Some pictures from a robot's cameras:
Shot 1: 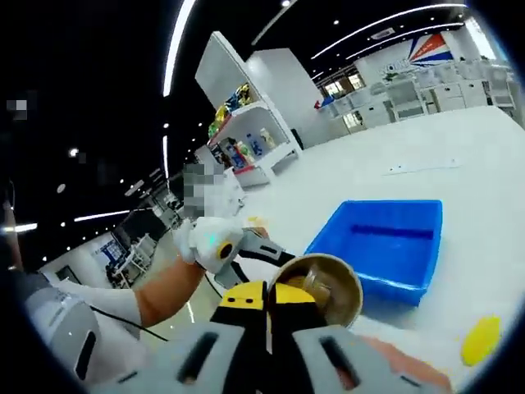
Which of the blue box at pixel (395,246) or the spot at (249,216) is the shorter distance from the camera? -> the blue box at pixel (395,246)
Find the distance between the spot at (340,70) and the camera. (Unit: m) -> about 4.475 metres
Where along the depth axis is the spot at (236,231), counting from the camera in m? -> about 0.224 metres
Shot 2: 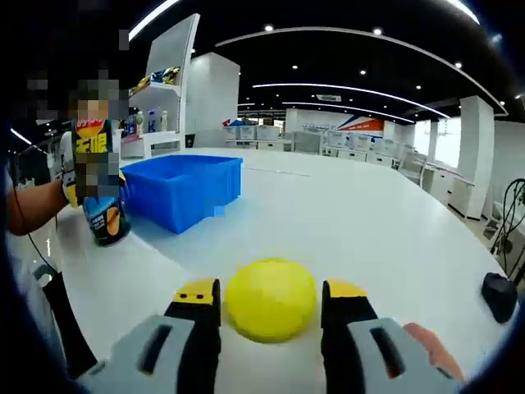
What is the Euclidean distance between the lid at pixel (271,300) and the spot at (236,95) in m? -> about 3.896 metres
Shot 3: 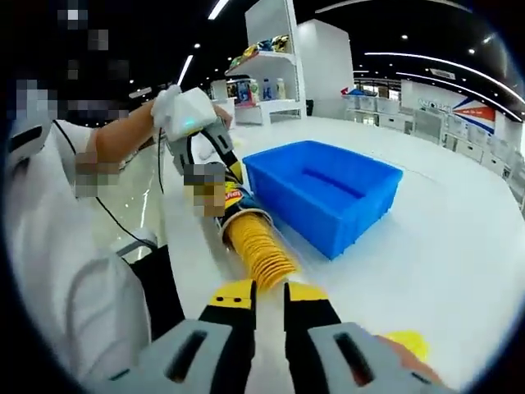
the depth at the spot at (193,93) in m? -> about 0.179 metres
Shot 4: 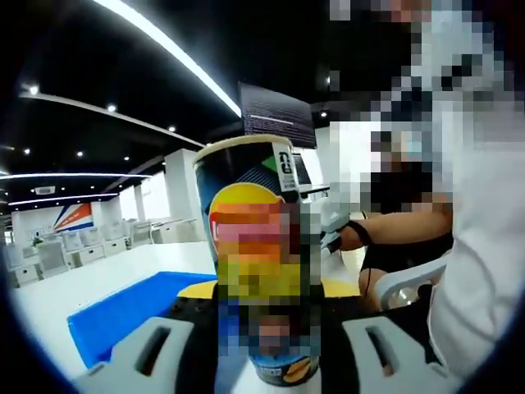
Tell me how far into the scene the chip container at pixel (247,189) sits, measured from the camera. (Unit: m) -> about 0.090 metres
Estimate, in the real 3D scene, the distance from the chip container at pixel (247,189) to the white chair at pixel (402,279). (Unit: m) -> about 0.430 metres
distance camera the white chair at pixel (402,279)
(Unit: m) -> about 0.284 metres
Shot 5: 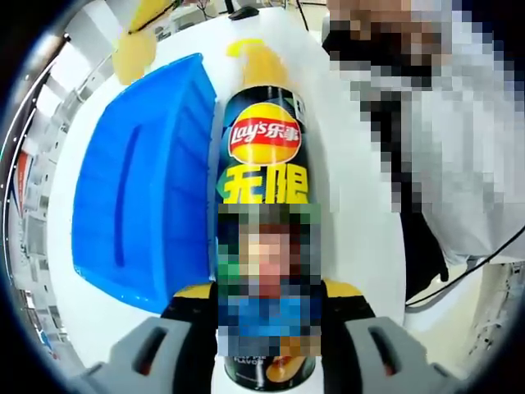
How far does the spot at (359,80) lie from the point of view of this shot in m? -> about 0.174 metres
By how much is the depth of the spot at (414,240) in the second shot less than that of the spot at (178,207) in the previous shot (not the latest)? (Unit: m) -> 3.888 metres
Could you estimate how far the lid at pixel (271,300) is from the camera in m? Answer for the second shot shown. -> about 0.081 metres
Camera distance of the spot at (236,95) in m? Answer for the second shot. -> about 3.181 metres
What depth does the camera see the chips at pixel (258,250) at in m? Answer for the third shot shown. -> about 0.149 metres
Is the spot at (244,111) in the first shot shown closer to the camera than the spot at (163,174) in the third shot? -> no
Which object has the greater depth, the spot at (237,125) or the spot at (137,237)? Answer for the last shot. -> the spot at (137,237)
